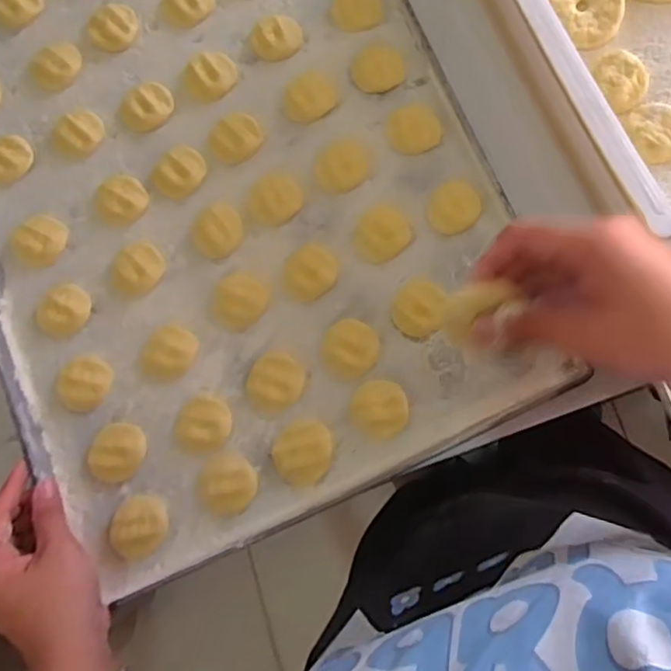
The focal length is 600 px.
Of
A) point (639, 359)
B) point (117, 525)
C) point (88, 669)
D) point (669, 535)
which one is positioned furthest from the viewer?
point (117, 525)

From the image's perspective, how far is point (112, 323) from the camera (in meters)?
0.525

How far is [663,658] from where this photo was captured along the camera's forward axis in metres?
0.197

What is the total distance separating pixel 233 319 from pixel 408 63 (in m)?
0.253

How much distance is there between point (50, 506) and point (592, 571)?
1.317 ft

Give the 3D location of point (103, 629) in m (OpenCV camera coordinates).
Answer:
(-0.147, 0.189, 0.481)

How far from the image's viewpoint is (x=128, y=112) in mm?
518

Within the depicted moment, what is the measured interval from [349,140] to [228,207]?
112 millimetres

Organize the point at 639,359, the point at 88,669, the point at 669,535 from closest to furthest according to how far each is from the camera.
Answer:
the point at 639,359 → the point at 669,535 → the point at 88,669

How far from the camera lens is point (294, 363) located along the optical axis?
19.20 inches

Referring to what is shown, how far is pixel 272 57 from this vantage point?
490 millimetres

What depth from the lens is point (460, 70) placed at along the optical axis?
487mm

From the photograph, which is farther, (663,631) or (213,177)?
(213,177)

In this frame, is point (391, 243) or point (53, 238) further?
point (53, 238)

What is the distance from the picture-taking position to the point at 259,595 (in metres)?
1.359

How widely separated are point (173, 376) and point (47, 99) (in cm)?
26.2

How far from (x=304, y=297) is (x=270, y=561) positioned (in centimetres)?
100.9

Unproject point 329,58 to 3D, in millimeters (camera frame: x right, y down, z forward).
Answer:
(-4, -235, 479)

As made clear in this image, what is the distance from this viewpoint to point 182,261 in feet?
1.673

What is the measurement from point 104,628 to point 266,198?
0.319 meters

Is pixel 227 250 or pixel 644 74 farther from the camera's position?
pixel 227 250

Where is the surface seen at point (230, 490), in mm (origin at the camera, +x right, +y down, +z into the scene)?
(-70, 106, 487)

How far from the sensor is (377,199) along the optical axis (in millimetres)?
471
